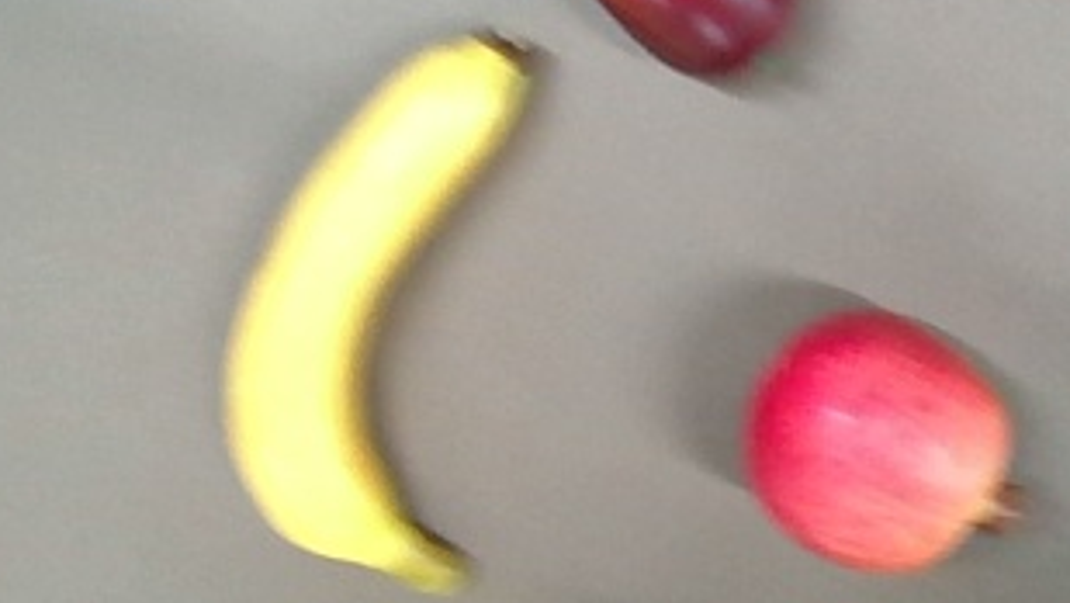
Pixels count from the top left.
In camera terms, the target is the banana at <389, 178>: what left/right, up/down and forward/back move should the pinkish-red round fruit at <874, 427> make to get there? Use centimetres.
left 14.7, up 7.2 and forward 3.8
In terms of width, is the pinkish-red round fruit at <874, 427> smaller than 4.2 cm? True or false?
false
